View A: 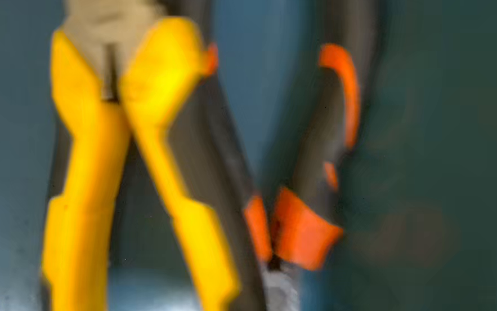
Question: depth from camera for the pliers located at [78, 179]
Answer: 86 millimeters

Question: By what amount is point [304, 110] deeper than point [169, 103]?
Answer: 49 millimeters

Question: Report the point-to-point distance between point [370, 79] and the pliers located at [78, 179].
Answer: 82 millimeters

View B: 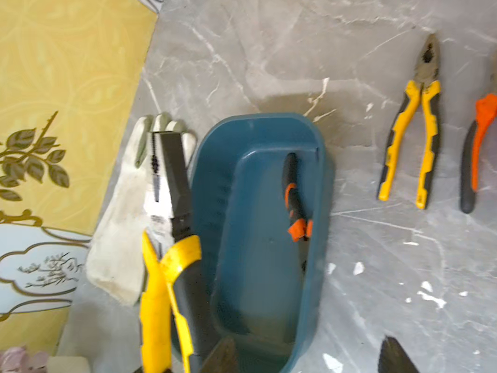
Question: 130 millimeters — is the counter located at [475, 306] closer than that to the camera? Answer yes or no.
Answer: no

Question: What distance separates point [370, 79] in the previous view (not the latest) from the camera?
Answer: 109 millimeters

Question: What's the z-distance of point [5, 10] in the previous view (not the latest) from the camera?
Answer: 98 millimeters

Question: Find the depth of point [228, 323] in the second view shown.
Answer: 379 millimeters

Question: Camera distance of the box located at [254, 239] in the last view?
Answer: 386 millimeters

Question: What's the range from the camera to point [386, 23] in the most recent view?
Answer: 355 millimeters

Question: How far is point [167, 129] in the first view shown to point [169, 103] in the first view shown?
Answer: 5 millimeters

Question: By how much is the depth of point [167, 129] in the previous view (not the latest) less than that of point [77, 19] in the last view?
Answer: 509 millimeters

